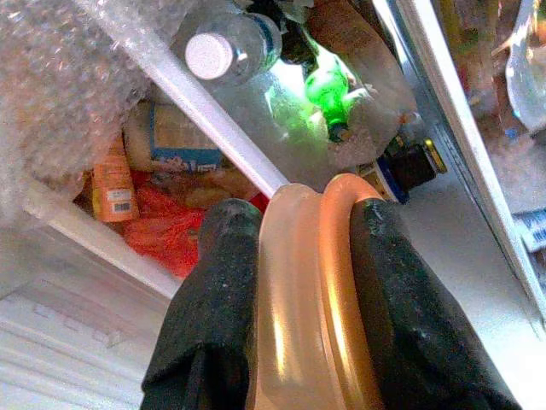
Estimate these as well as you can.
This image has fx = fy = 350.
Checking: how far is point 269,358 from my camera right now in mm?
about 70 mm
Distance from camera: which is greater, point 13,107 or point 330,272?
point 13,107
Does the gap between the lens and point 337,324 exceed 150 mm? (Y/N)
N
